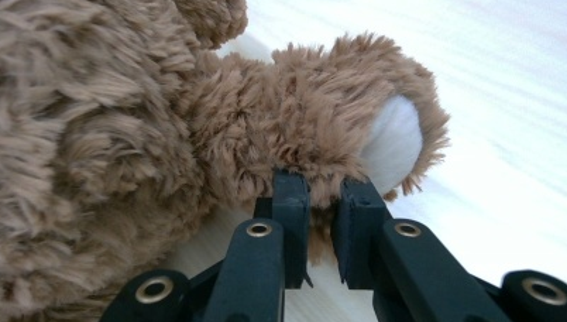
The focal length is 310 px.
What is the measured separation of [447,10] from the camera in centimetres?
25.2

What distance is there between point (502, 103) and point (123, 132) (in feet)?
0.726

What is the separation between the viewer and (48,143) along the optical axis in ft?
0.220

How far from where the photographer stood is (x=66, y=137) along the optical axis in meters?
0.071

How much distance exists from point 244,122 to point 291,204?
0.034m

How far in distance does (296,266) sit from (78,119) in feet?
0.209

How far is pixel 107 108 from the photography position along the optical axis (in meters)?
0.078

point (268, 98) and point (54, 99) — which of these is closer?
point (54, 99)

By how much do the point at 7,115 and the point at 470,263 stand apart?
0.598 feet

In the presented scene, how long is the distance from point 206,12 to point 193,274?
0.423 feet

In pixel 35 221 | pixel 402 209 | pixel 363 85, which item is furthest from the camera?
pixel 402 209

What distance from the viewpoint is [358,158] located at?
0.299 feet

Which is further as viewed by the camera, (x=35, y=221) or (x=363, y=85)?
(x=363, y=85)

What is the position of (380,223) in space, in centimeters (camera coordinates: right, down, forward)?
(2.4, 1.6, 7.6)

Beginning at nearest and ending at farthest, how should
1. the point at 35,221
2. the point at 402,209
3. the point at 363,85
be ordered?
1. the point at 35,221
2. the point at 363,85
3. the point at 402,209

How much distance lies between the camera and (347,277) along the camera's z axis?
0.264 ft

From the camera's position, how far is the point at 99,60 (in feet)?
0.256

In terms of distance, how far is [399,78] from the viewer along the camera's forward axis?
0.299ft

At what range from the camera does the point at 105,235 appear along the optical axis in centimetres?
8.2

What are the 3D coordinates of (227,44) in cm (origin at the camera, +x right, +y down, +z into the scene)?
(-4.6, -9.7, 25.5)

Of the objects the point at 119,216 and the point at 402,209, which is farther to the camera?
the point at 402,209

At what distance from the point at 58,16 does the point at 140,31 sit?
2.0 centimetres

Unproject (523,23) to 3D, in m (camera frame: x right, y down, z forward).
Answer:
(0.189, -0.108, 0.235)
